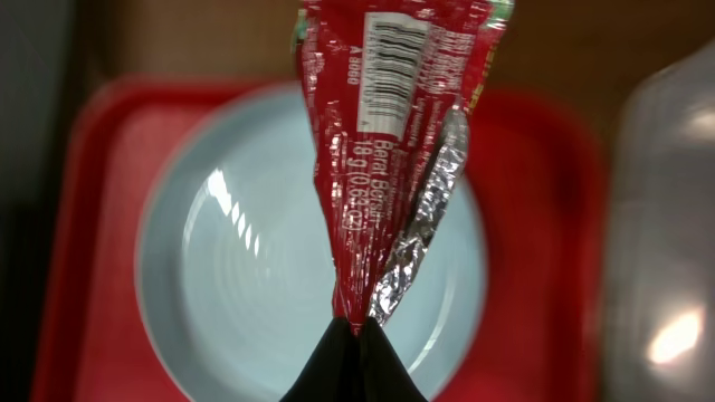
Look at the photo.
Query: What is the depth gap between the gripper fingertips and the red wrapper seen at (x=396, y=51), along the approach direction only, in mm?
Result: 32 millimetres.
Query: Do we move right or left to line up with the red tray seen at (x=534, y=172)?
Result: Right.
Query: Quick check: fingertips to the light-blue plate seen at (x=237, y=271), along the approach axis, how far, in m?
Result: 0.101 metres.
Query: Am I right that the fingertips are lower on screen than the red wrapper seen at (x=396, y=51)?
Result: Yep.
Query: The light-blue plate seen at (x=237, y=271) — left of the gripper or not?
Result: Yep.
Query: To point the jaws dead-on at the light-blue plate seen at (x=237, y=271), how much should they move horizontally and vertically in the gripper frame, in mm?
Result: Left by 68 millimetres, down by 53 millimetres.
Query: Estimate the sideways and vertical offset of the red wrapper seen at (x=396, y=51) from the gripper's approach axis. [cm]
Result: Right by 1.1 centimetres, up by 6.7 centimetres.
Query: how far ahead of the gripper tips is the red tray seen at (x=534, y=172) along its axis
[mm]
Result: 108 millimetres.
